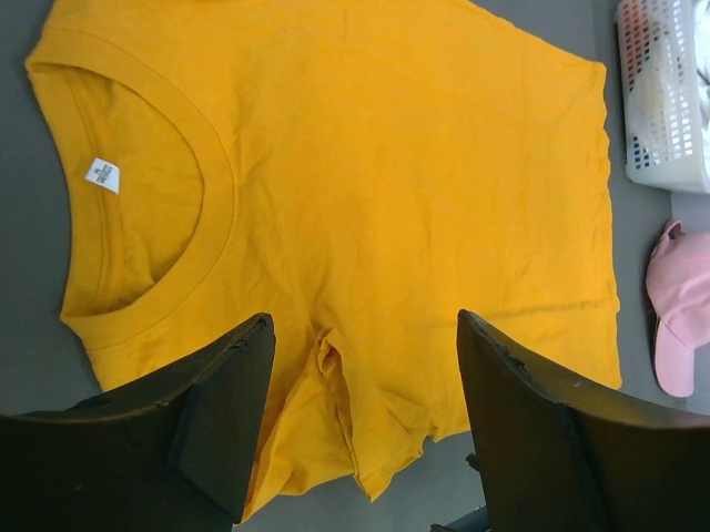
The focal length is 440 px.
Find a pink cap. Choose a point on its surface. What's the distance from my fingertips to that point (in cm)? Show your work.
Where the fingertips would meet: pixel (363, 322), depth ≈ 14.9 cm
Pink cap: pixel (679, 268), depth ≈ 63.0 cm
Ahead = object depth − fingertip depth = 63.0 − 14.9 = 48.1 cm
Right of the fingertips ≈ 46.8 cm
Down from the fingertips ≈ -1.6 cm
Total distance = √(ahead² + right² + down²) = √(48.1² + 46.8² + (-1.6)²) = 67.1 cm
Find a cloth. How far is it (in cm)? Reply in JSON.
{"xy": [358, 171], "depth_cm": 35.7}
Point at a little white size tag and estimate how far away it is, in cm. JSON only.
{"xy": [104, 174], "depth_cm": 24.6}
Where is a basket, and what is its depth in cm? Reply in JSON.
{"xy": [657, 47], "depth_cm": 59.7}
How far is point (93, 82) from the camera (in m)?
0.246
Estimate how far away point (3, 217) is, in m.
0.224
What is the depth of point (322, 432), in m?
0.289
